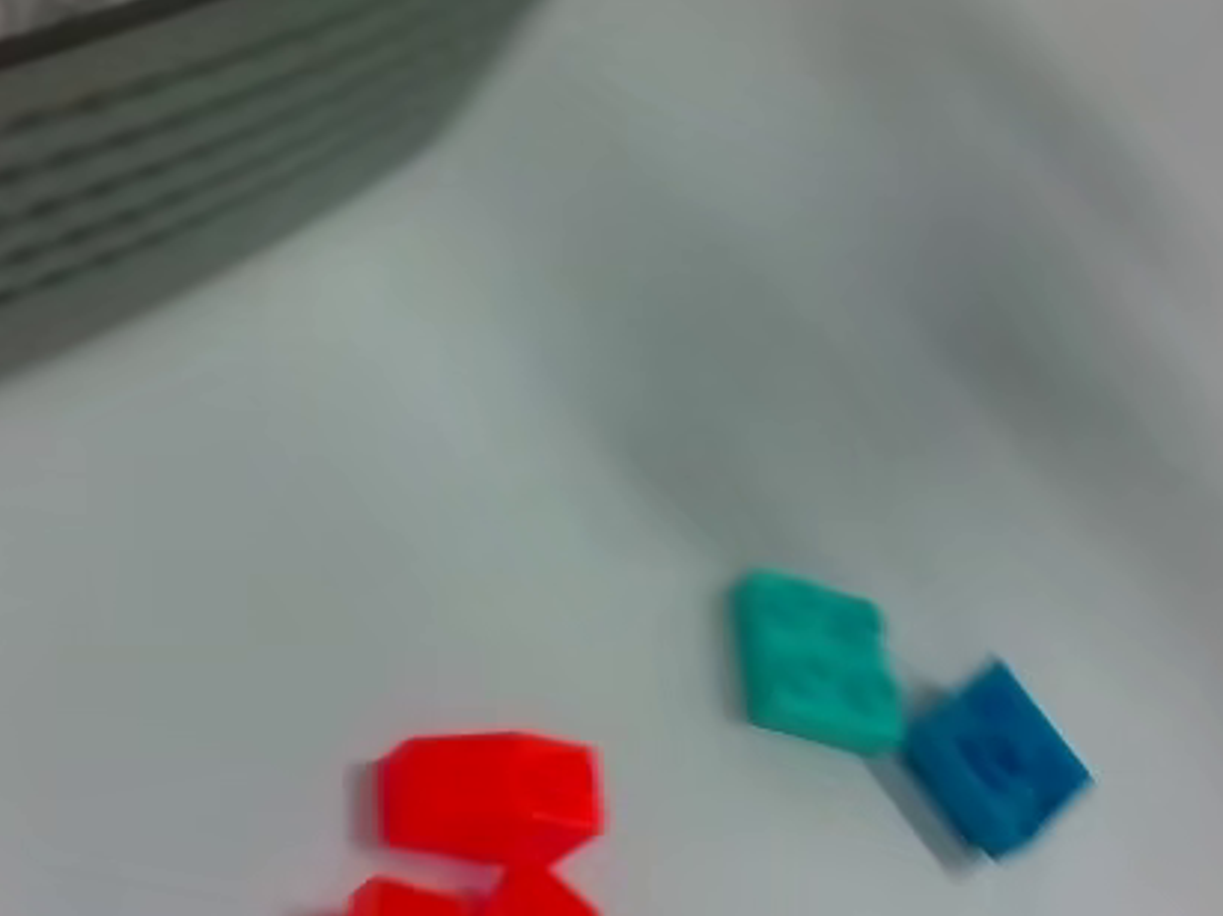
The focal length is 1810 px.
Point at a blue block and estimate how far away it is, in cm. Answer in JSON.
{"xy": [989, 759], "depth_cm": 36.3}
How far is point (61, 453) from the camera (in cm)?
29.8
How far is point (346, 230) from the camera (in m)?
0.36
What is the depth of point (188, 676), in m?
0.29
